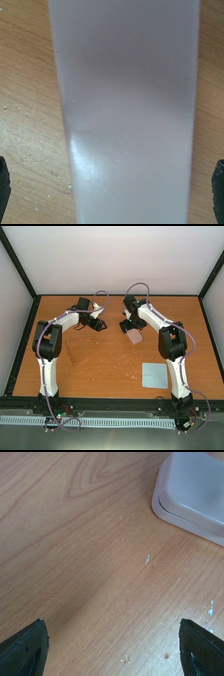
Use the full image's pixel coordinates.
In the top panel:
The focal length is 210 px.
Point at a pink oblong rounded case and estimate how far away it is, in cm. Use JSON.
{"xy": [123, 85], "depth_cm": 10.3}
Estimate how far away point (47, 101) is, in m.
0.139
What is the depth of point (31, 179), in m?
0.157
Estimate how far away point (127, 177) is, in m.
0.121
